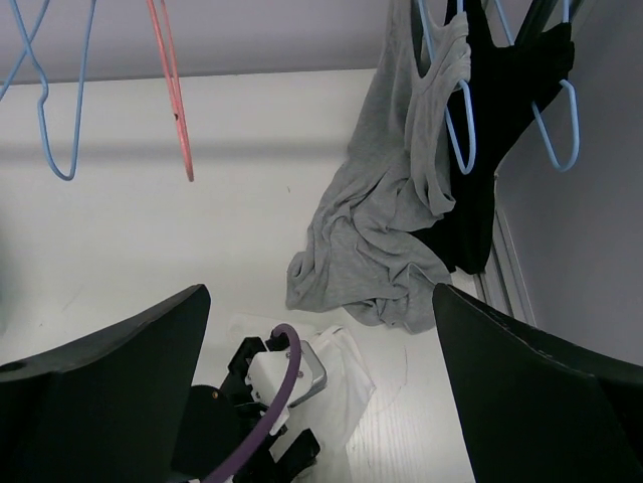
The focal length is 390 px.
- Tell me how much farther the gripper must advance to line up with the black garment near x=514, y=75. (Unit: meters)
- Approximately 0.212 meters.
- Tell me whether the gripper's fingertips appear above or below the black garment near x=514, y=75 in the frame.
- Below.
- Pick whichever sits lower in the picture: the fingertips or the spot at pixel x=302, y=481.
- The spot at pixel x=302, y=481.
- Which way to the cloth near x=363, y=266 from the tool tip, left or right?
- Right.
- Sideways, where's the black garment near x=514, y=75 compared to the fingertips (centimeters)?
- 15.0 centimeters to the right.
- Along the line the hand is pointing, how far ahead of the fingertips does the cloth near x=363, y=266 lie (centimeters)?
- Approximately 24.5 centimeters.
